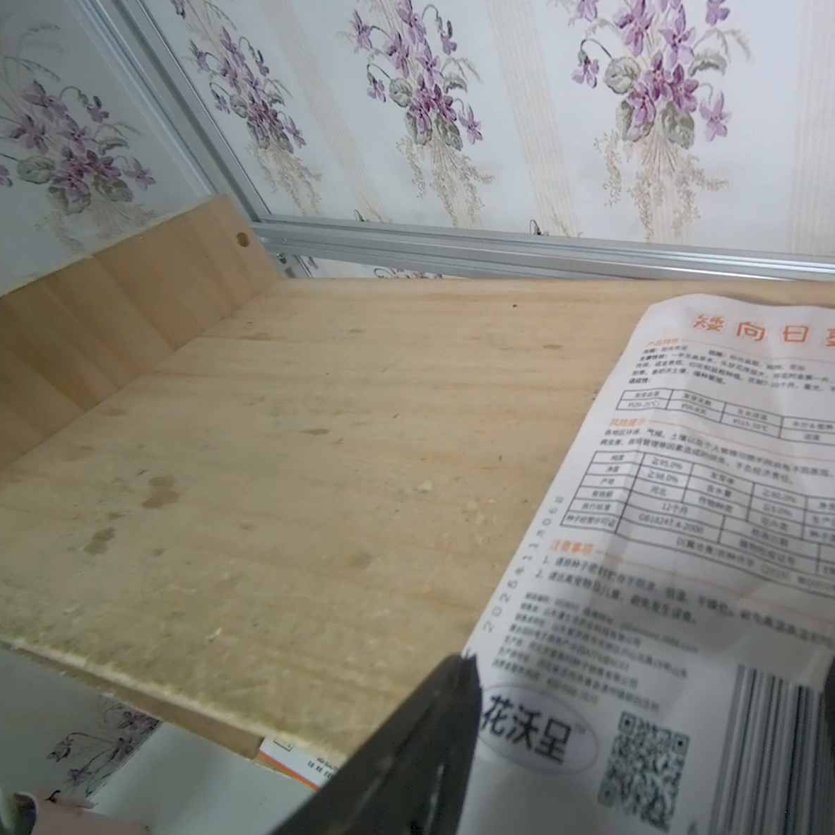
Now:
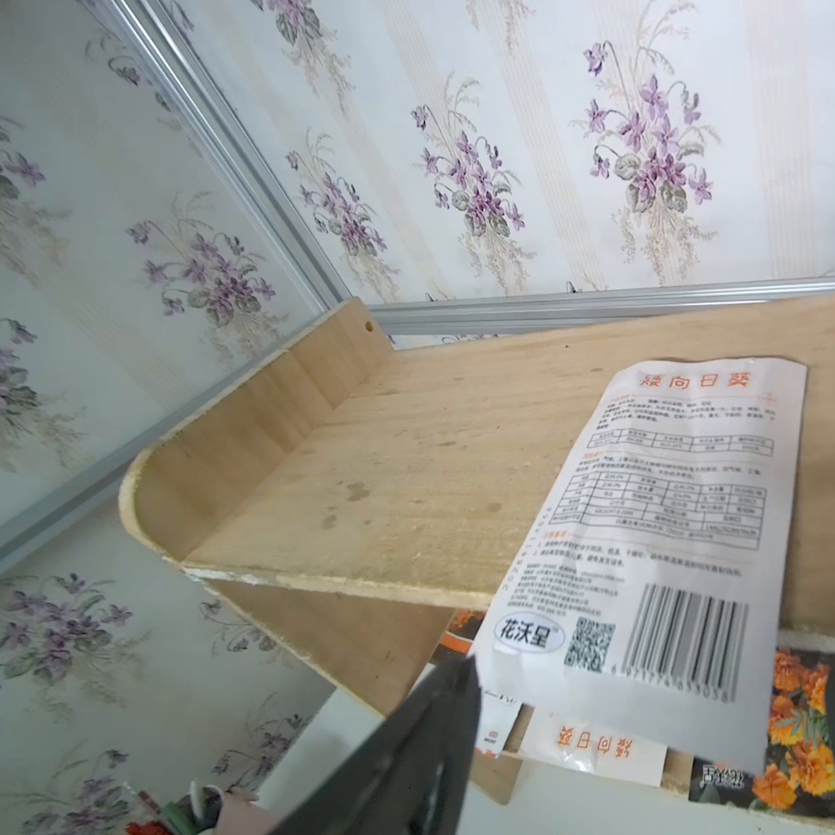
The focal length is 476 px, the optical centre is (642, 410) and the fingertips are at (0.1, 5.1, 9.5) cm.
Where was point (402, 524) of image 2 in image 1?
[209, 566]
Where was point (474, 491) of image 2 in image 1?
[335, 523]
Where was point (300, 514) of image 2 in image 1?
[63, 519]
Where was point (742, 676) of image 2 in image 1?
out of view
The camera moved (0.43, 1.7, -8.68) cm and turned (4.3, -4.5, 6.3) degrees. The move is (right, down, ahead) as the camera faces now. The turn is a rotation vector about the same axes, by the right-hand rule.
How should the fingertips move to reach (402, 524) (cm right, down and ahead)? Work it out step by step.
Match in image 1: (209, 566)
Lens distortion: small
Without the rotation = (209, 566) rotated by (-4.3, 4.5, -6.3) degrees = (282, 639)
Parallax in x = 282 - 402 = -120 px
Pixels from centre = 282 - 642 = -360 px
Depth = (focal length * move right - pixels from centre * move ahead) / parallax = (476 * 0.43 - (-360) * (-8.68)) / (-120) = (204.68 - 3124.8) / (-120) = -2920.12 / (-120) = 24.3 cm
Right of the camera ≈ -12.3 cm
Down from the camera ≈ 5.5 cm
From the fingertips = (right, down, depth) - fingertips = (-12.3, 5.5, 24.3) - (0.1, 5.1, 9.5) = (-12.4, 0.4, 14.8) cm
Between the fingers? no
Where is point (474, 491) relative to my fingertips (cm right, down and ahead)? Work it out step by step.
Match in image 1: (335, 523)
Lens distortion: small
Without the rotation = (335, 523) rotated by (-4.3, 4.5, -6.3) degrees = (395, 586)
Parallax in y = 586 - 491 = 95 px
Pixels from centre = 586 - 410 = 176 px
Depth = (focal length * move down - pixels from centre * move ahead) / parallax = (476 * 1.7 - 176 * (-8.68)) / 95 = (809.2 - (-1527.68)) / 95 = 2336.88 / 95 = 24.6 cm
Right of the camera ≈ -8.7 cm
Down from the camera ≈ 3.9 cm
From the fingertips = (right, down, depth) - fingertips = (-8.7, 3.9, 24.6) - (0.1, 5.1, 9.5) = (-8.8, -1.2, 15.1) cm
Between the fingers? no
